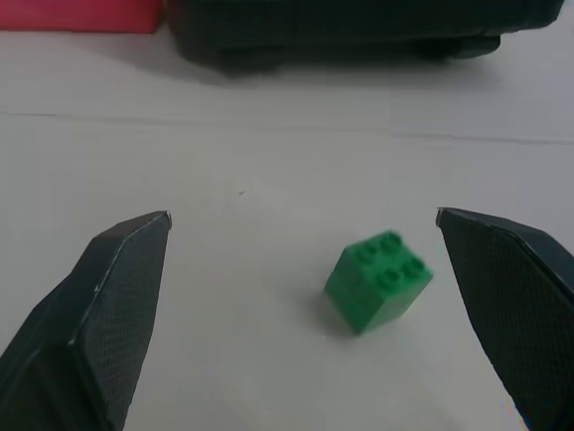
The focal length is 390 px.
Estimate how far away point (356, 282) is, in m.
0.16
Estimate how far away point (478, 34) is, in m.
0.33
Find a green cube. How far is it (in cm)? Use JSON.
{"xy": [377, 277], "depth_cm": 15.8}
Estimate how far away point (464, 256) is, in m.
0.09
